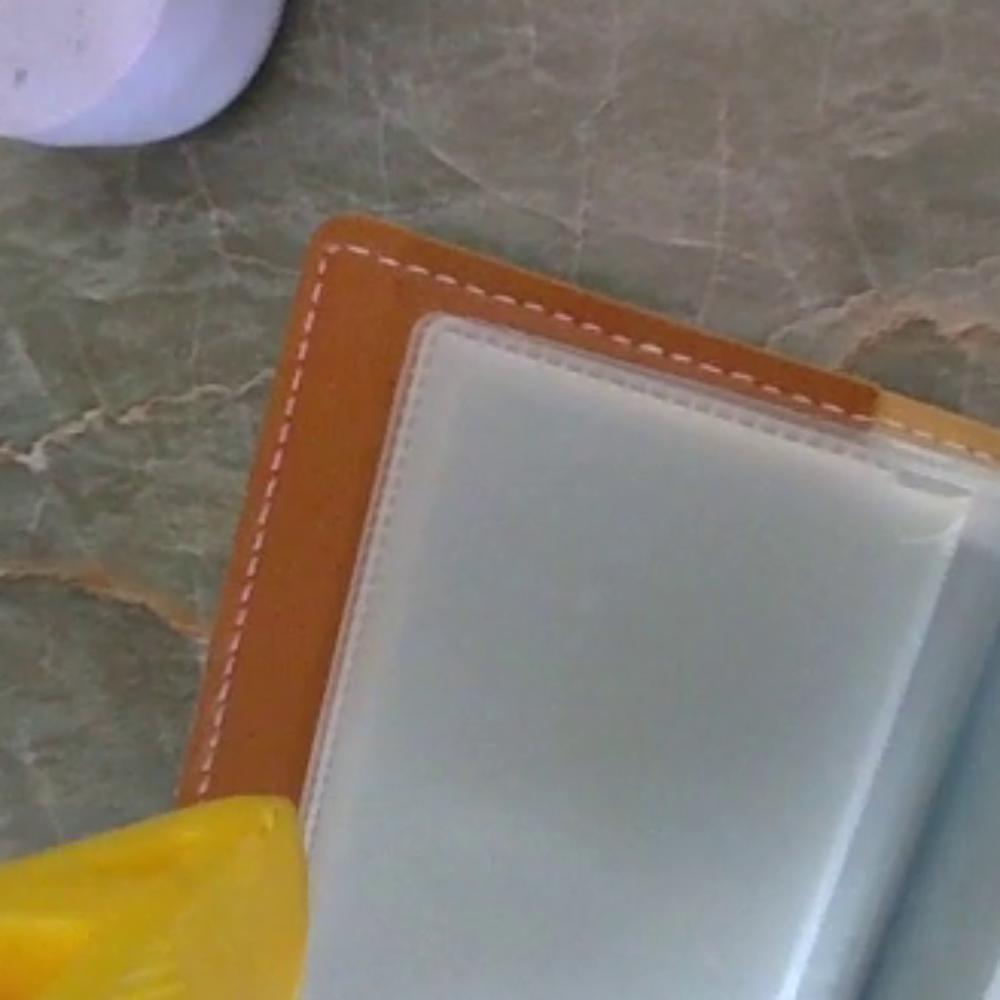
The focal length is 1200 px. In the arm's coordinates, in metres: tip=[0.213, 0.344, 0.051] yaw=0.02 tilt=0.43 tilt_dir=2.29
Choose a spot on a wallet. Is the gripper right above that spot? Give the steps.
Wallet: at (672, 663)
Going straight down, the gripper lands at: (737, 734)
Offset right in the image ≈ -0.006 m
Offset up in the image ≈ 0.006 m
Image right, in the arm's axes = (cos(yaw), sin(yaw)) = (cos(0.02), sin(0.02)) = (1.000, 0.020)
Image up, in the arm's axes = (-sin(yaw), cos(yaw)) = (-0.020, 1.000)
Move = offset right × image right + offset up × image up = -0.006 × (1.000, 0.020) + 0.006 × (-0.020, 1.000) = (-0.006, 0.006) m
New position = tip + move = (0.213, 0.344) + (-0.006, 0.006) = (0.207, 0.350) m
Distance to move = √((-0.006)² + 0.006²) = 0.008 m
Lined up (within 0.02 m)? 0.008 < 0.02, so yes
